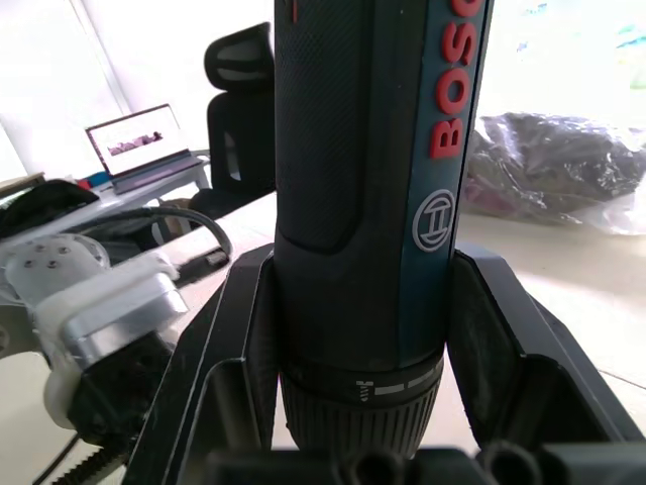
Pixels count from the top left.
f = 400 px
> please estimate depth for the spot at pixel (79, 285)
Roughly 15.7 cm from the viewpoint.
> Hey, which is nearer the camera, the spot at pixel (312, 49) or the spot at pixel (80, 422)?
It looks like the spot at pixel (312, 49) is nearer.
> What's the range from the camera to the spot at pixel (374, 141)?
The spot at pixel (374, 141) sits about 6.1 cm away.
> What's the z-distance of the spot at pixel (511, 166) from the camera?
About 39.7 cm from the camera.
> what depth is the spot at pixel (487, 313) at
Roughly 6.6 cm.
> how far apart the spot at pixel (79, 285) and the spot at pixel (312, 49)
Approximately 14.4 cm.
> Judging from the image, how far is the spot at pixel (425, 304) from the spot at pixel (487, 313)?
1.1 cm
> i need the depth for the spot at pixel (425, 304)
Close to 7.3 cm.
